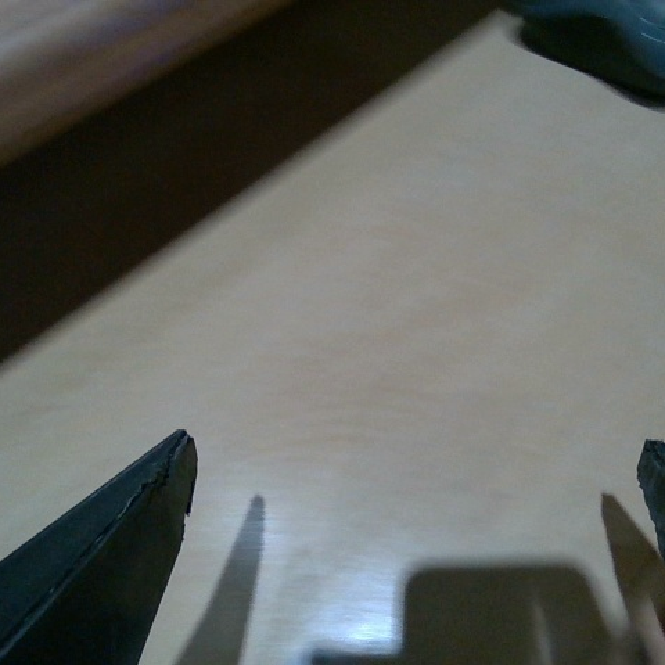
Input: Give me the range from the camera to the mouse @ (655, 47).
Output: 20.5 centimetres.
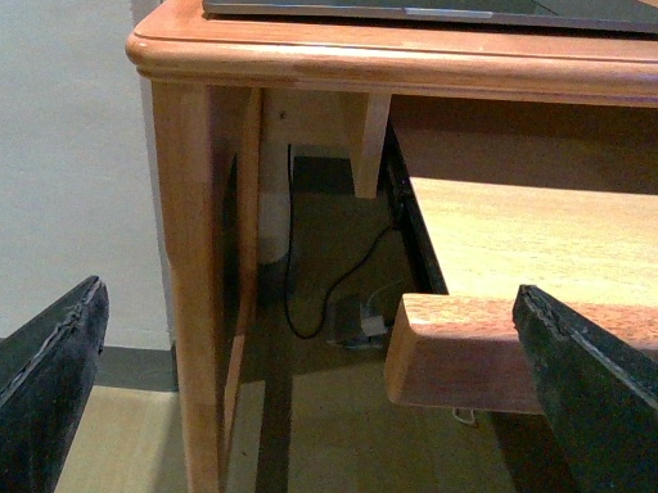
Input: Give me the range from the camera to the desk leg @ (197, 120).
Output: 32.1 centimetres.
